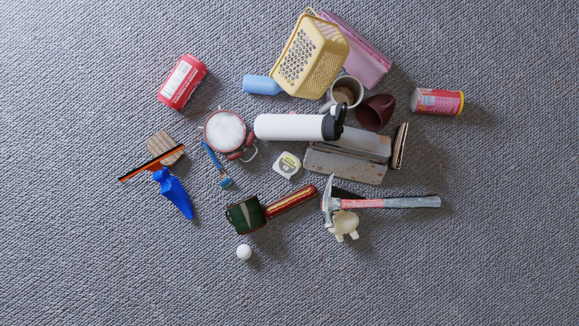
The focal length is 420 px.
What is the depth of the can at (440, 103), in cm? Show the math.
Edges: (410, 99), (463, 103)
Real span ≈ 14.1 cm
Span in pixels = √((463 - 410)² + (103 - 99)²) = 53 px
Distance = focal length × real span / span in pixels = 420 × 14.1 / 53 = 111.7 cm
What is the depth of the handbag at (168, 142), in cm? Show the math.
Edges: (156, 156), (202, 111)
Real span ≈ 16.9 cm
Span in pixels = √((202 - 156)² + (156 - 111)²) = 64 px
Distance = focal length × real span / span in pixels = 420 × 16.9 / 64 = 110.9 cm
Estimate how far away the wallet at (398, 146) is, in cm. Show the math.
Edges: (402, 122), (394, 169)
Real span ≈ 12.4 cm
Span in pixels = √((402 - 394)² + (169 - 122)²) = 48 px
Distance = focal length × real span / span in pixels = 420 × 12.4 / 48 = 108.5 cm
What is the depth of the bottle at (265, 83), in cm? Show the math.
Edges: (242, 85), (283, 89)
Real span ≈ 10.9 cm
Span in pixels = √((283 - 242)² + (89 - 85)²) = 41 px
Distance = focal length × real span / span in pixels = 420 × 10.9 / 41 = 111.7 cm
